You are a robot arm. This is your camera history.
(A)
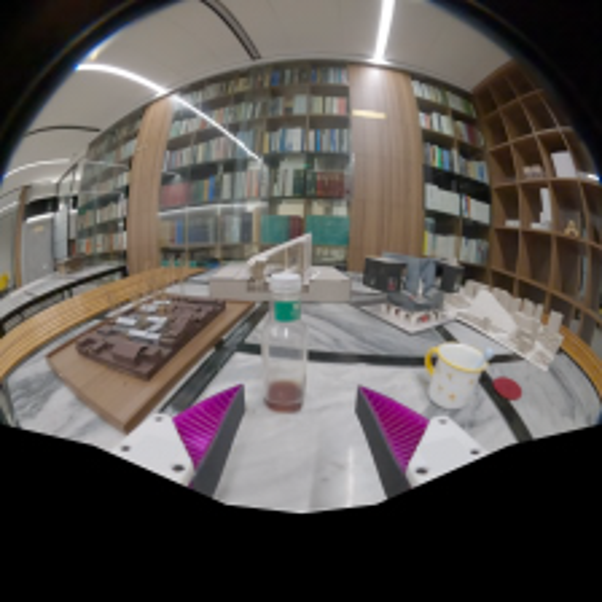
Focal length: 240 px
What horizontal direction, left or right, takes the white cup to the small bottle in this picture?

left

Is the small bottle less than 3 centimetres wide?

no

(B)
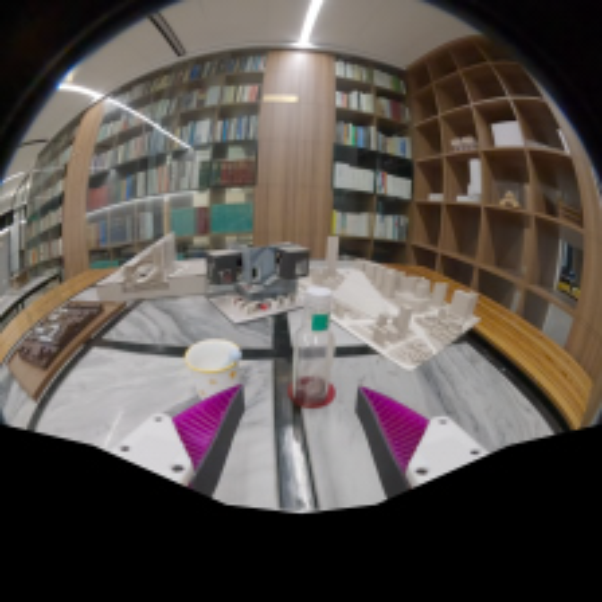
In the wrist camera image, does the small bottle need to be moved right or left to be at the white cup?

left

